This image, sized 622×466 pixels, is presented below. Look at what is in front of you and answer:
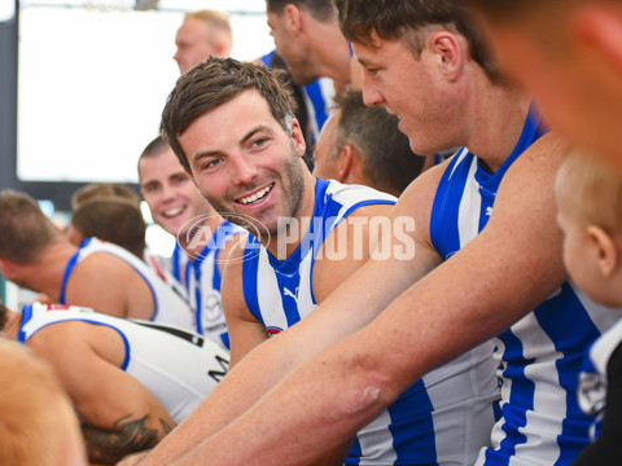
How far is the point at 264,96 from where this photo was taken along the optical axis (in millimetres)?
2860

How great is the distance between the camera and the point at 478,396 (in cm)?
249

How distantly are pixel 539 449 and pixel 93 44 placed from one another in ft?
42.1

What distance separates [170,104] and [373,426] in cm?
119

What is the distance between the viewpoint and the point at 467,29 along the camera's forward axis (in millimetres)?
2014

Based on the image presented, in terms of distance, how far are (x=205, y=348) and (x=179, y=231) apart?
1.64m

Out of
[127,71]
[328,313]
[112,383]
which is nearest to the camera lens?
[328,313]

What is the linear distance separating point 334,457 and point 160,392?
1.65 m

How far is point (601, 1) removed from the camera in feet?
2.08

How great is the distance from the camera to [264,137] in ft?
9.15

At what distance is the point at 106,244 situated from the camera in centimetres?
485

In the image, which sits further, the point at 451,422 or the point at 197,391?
the point at 197,391

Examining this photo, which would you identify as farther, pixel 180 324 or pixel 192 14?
pixel 192 14

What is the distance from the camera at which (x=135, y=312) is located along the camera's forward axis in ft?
15.5

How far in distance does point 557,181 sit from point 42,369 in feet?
2.65

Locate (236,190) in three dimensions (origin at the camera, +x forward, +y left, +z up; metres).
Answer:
(2.74, 0.23, 0.13)

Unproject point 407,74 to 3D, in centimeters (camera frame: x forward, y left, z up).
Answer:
(208, -23, 37)

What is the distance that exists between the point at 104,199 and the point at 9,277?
0.89 metres

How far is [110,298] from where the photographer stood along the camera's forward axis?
467cm

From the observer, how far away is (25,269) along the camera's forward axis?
4968 millimetres

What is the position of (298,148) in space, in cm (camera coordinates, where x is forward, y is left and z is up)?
(292, 4, 28)

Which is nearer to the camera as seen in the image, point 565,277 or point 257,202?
point 565,277

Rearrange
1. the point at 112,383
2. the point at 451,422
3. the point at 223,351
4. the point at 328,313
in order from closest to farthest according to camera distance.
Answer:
the point at 328,313
the point at 451,422
the point at 112,383
the point at 223,351
